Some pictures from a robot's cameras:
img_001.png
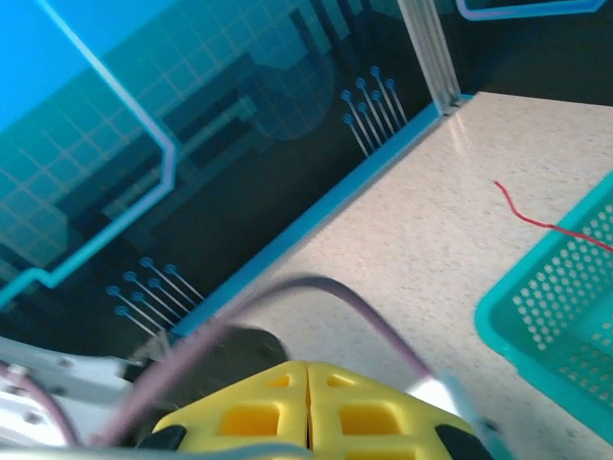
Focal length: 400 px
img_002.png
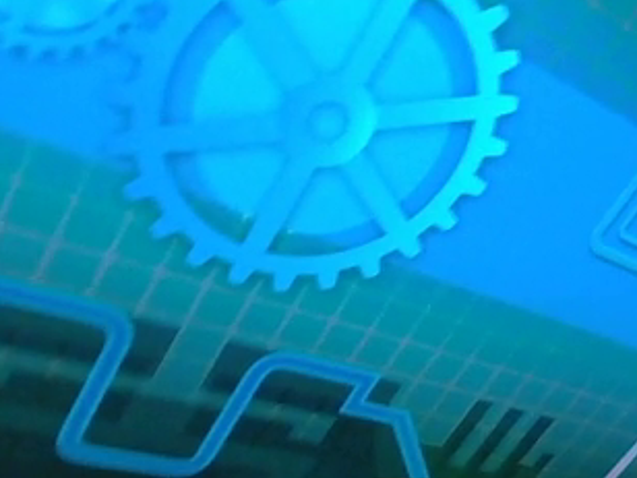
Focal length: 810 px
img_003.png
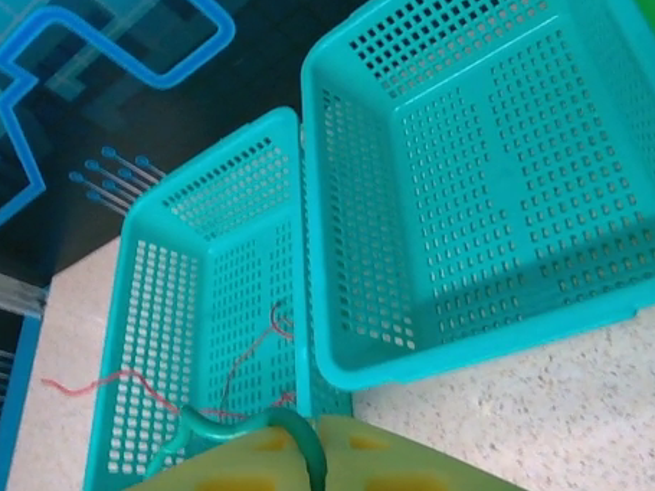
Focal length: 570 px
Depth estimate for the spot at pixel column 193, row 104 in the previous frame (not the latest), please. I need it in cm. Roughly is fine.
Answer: The photo places the spot at pixel column 193, row 104 in the previous frame (not the latest) at a depth of 53 cm.
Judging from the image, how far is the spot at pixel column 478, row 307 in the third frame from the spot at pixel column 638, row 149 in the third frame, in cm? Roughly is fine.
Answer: The vector from the spot at pixel column 478, row 307 in the third frame to the spot at pixel column 638, row 149 in the third frame has a length of 16 cm.
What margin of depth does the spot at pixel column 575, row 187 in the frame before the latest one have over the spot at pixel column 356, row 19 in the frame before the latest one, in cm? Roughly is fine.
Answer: The distance from the camera to the spot at pixel column 575, row 187 in the frame before the latest one minus the distance to the spot at pixel column 356, row 19 in the frame before the latest one comes out to 12 cm.
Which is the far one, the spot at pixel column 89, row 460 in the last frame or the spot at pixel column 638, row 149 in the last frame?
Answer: Between the spot at pixel column 638, row 149 in the last frame and the spot at pixel column 89, row 460 in the last frame, the one that lies farther from the camera is the spot at pixel column 89, row 460 in the last frame.
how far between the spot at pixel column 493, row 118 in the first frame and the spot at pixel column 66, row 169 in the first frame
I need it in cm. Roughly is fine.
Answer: The spot at pixel column 66, row 169 in the first frame lies at a distance from the spot at pixel column 493, row 118 in the first frame of about 69 cm.
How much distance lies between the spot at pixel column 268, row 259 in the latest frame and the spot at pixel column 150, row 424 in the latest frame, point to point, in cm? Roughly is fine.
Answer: A straight line from the spot at pixel column 268, row 259 in the latest frame to the spot at pixel column 150, row 424 in the latest frame would be 21 cm long.
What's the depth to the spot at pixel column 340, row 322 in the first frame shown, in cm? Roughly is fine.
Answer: The spot at pixel column 340, row 322 in the first frame shown has a depth from the camera of 55 cm.
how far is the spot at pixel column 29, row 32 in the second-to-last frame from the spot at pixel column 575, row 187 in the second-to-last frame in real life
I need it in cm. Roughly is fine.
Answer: The distance separating the spot at pixel column 575, row 187 in the second-to-last frame and the spot at pixel column 29, row 32 in the second-to-last frame is roughly 42 cm.
